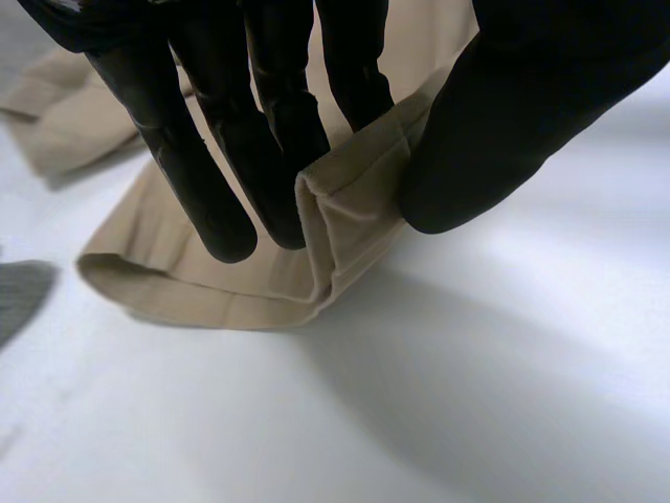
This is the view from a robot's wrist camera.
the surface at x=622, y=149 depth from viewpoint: 8.0 inches
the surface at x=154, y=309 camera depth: 10.0 inches
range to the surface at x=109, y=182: 14.0 inches
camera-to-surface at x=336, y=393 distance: 7.8 inches
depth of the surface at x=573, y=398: 6.5 inches
